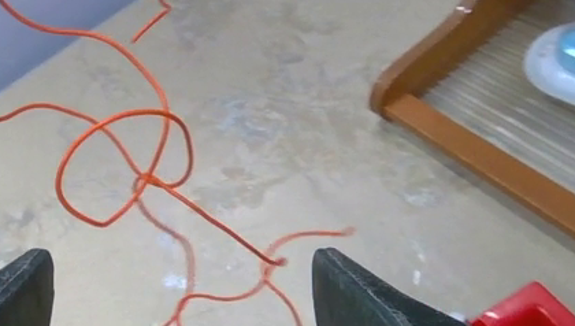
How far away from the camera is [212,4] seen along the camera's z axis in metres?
0.590

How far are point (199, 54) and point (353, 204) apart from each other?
224 millimetres

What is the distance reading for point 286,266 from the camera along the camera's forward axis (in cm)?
40.3

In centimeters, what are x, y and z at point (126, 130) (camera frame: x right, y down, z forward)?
(-14.3, -2.9, 51.6)

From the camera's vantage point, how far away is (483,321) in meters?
0.276

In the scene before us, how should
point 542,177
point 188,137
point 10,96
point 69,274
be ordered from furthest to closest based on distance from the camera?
point 10,96 > point 188,137 > point 69,274 > point 542,177

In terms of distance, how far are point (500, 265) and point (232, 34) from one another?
311mm

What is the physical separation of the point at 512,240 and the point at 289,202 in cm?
14.4

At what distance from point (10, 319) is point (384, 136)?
36.9 cm

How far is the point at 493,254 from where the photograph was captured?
379 mm

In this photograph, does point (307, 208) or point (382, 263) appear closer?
point (382, 263)

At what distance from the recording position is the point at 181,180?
1.536 feet

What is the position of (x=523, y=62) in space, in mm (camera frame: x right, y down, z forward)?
(162, -70, 453)

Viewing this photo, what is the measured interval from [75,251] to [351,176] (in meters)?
0.220

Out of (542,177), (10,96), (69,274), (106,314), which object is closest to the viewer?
(542,177)

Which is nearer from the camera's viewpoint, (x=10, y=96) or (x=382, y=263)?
(x=382, y=263)

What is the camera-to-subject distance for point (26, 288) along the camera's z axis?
11.4cm

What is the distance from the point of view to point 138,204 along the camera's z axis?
0.464m

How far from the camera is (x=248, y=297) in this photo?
39.5 cm

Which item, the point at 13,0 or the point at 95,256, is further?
the point at 13,0

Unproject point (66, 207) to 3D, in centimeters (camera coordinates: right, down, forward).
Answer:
(-18.6, 3.7, 47.9)

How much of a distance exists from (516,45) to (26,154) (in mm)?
419

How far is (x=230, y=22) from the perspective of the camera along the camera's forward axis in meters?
0.567
